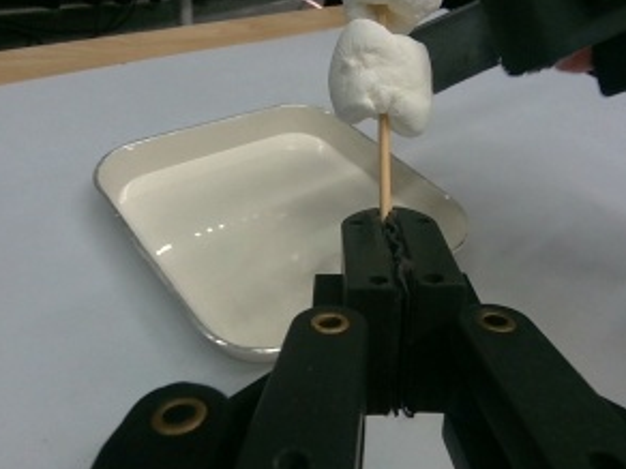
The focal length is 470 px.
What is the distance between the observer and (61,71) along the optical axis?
37.7cm

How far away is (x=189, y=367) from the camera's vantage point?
18.4 centimetres

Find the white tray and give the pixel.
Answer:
[166, 266]

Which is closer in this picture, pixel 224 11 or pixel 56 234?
pixel 56 234

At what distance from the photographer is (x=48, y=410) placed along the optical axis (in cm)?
16.7

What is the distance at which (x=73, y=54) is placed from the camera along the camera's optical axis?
1.315 ft

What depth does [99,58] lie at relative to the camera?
400 millimetres

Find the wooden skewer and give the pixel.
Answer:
(382, 174)

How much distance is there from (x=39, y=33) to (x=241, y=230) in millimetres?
1877

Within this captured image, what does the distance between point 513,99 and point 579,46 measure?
33.5cm

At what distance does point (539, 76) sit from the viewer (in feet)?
1.460

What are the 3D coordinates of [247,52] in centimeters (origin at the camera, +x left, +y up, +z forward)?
(5.5, 15.4, 39.6)

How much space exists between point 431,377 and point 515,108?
366mm

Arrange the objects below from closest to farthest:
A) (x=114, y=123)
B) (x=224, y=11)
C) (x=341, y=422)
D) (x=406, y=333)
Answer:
(x=341, y=422) → (x=406, y=333) → (x=114, y=123) → (x=224, y=11)

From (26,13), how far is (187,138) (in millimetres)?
1931

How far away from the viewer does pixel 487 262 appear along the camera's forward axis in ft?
0.805

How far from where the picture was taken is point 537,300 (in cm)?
22.9

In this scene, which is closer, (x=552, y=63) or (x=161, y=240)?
(x=552, y=63)

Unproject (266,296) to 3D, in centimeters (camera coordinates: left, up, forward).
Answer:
(2.0, -2.8, 21.1)
